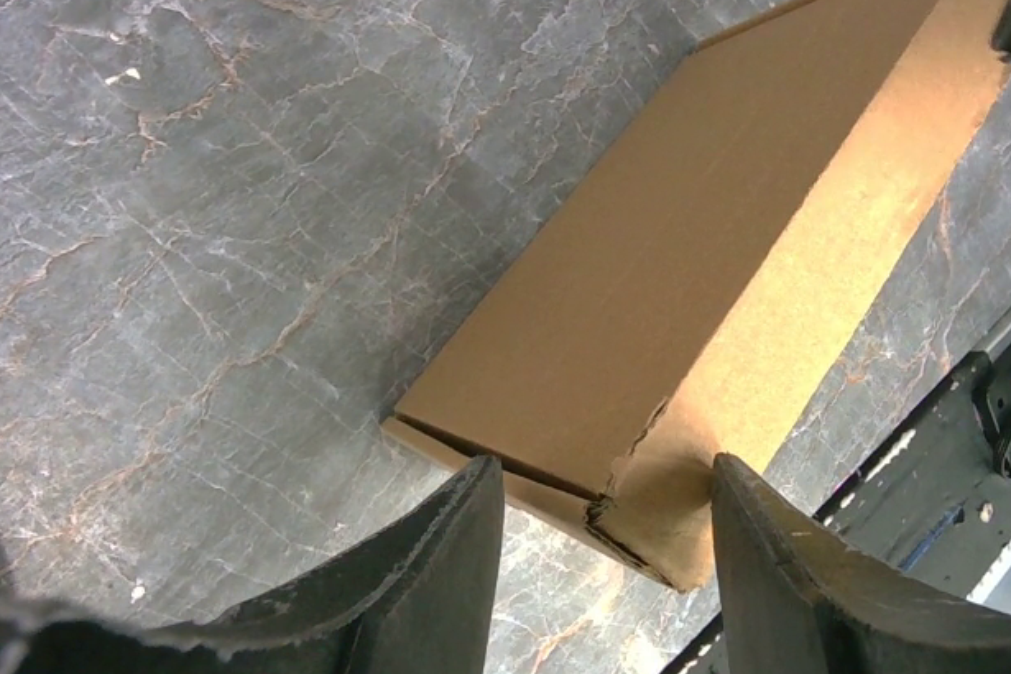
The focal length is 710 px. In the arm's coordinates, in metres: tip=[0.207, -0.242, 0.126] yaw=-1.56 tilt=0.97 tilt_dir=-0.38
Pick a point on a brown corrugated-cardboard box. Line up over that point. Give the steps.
Brown corrugated-cardboard box: pixel (638, 359)
Spot straight below the gripper: (603, 470)
Offset right in the picture ≈ 0.012 m
Offset up in the picture ≈ 0.024 m
Picture right, in the arm's axes = (cos(yaw), sin(yaw)) = (cos(-1.56), sin(-1.56)) = (0.011, -1.000)
Picture up, in the arm's axes = (-sin(yaw), cos(yaw)) = (1.000, 0.011)
Move = offset right × picture right + offset up × picture up = 0.012 × (0.011, -1.000) + 0.024 × (1.000, 0.011) = (0.024, -0.012) m
Target = tip + move = (0.207, -0.242) + (0.024, -0.012) = (0.231, -0.254) m
Length of the move = √(0.024² + (-0.012)²) = 0.027 m
Lined up before moving (within 0.02 m)? 0.027 ≥ 0.02, so no
